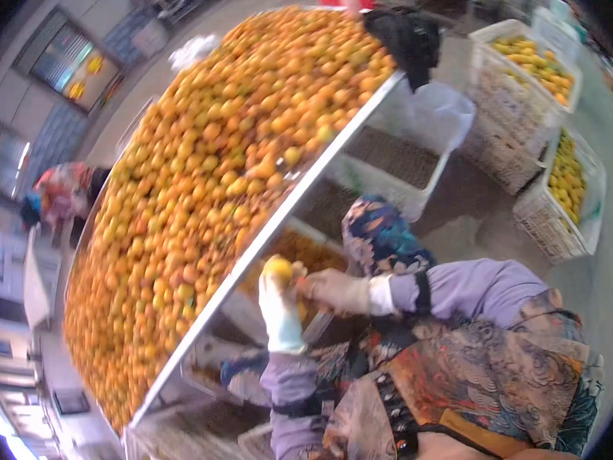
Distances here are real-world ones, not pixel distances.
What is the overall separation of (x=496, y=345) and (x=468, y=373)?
0.141ft

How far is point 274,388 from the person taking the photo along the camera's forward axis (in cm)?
31.8

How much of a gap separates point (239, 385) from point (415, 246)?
45.8 cm

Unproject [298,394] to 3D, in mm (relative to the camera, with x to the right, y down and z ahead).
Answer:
(-11, 264, 314)

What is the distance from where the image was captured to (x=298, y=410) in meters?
0.304

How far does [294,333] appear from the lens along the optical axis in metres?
0.352

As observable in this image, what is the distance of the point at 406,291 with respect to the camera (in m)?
0.307

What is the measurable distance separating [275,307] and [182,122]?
1.849ft

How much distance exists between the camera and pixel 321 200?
3.184 feet

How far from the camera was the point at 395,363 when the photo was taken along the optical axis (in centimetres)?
28.4

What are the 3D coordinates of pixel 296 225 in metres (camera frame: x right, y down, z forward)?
(-0.027, -0.013, 0.685)

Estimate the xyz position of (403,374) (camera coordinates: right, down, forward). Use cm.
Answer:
(13.6, 19.9, 26.3)

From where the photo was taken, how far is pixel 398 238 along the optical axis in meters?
0.413

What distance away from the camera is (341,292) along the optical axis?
0.335 m

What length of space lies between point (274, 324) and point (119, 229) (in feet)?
2.013

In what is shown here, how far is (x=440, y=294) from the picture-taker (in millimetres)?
283

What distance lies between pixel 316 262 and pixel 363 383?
0.469 m

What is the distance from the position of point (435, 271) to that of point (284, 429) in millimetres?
338
